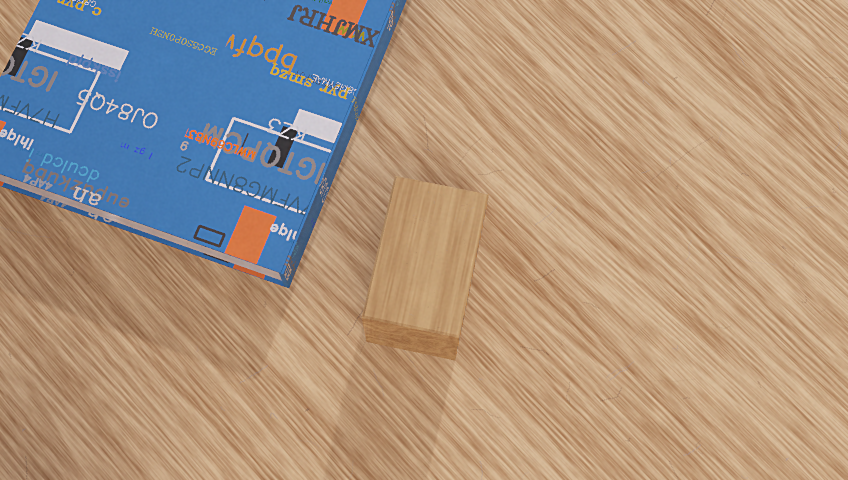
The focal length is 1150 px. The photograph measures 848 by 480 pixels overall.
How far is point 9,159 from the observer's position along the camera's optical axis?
0.488 metres

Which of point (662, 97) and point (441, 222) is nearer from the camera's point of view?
point (441, 222)

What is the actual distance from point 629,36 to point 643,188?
7.5 centimetres

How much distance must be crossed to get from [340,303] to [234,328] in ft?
0.153

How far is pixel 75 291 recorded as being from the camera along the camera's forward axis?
1.627ft

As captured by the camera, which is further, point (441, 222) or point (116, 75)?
point (116, 75)

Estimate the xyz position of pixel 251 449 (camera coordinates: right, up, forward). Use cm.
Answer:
(-7.2, -8.7, 47.6)

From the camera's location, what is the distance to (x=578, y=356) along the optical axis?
1.604 ft

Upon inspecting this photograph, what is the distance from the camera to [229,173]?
0.487m

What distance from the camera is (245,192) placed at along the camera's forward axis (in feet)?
1.588

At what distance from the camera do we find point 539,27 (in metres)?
0.535

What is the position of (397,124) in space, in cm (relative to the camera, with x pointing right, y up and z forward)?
(-1.2, 5.2, 52.0)

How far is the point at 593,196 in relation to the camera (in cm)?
51.0

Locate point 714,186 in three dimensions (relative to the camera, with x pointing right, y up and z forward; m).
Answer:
(0.130, 0.024, 0.512)

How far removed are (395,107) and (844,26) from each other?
214mm

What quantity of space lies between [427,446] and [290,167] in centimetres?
13.1

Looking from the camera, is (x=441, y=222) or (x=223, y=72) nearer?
(x=441, y=222)

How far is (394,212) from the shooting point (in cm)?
45.8

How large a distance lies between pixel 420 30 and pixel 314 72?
62mm

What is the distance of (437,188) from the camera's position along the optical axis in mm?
461

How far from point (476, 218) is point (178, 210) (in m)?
0.126
